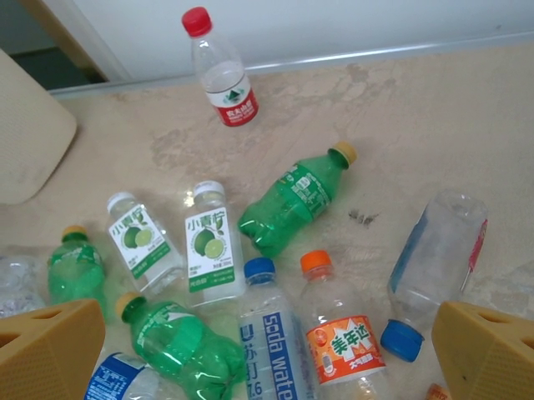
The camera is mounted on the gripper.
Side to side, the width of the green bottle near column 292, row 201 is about 6.0 centimeters.
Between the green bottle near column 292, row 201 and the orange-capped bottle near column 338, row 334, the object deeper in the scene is the green bottle.
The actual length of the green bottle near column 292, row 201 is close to 15.6 centimeters.
